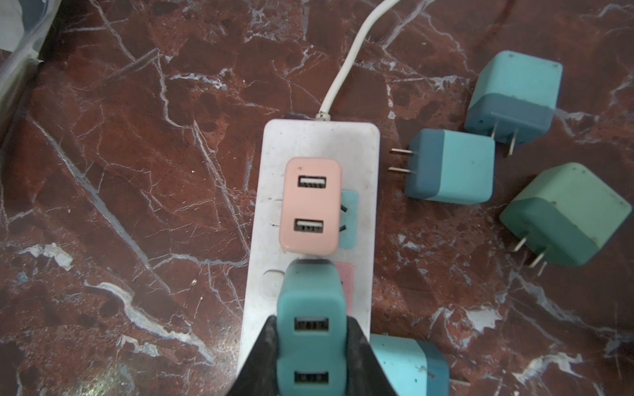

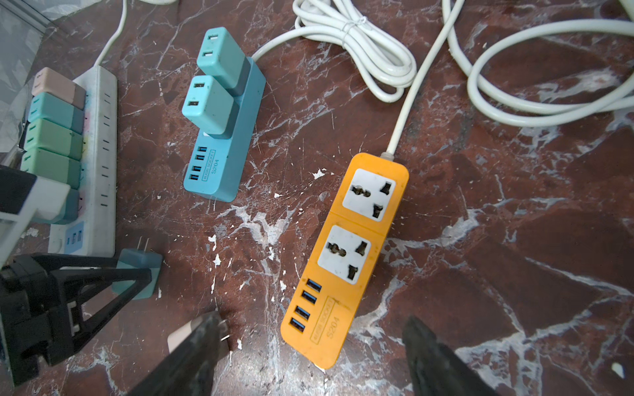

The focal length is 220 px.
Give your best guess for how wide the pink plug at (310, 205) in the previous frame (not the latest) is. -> 2.5 cm
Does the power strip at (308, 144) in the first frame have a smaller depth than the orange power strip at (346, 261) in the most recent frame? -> yep
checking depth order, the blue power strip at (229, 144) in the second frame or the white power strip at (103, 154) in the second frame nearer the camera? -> the blue power strip
